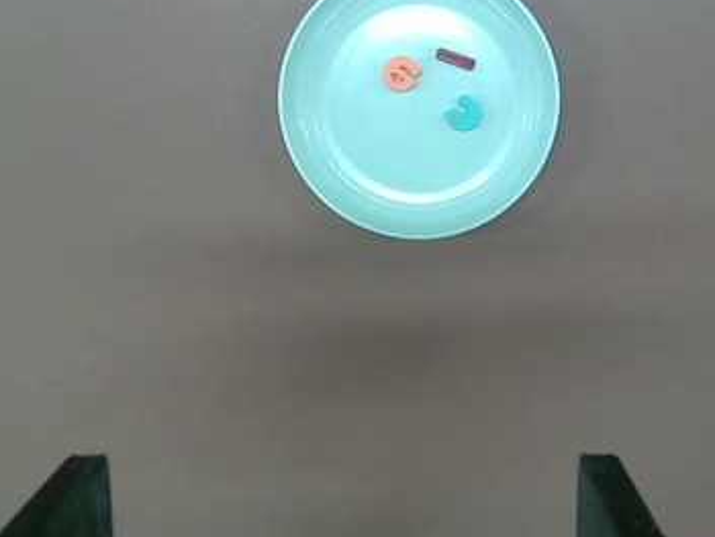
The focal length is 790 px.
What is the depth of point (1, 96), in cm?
59.4
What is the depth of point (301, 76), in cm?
56.6
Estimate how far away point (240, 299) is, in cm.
60.8
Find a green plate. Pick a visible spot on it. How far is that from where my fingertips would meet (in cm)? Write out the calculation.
Where the fingertips would meet: at (346, 471), depth: about 16.4 cm
Green plate: at (378, 152), depth: about 58.1 cm
Ahead = object depth - fingertip depth = 58.1 - 16.4 = 41.7 cm
Right of the fingertips: about -0.3 cm
Down from the fingertips: about -7.7 cm
Straight-line distance = sqrt(ahead^2 + right^2 + down^2) = sqrt(41.7^2 + (-0.3)^2 + (-7.7)^2) = 42.4 cm
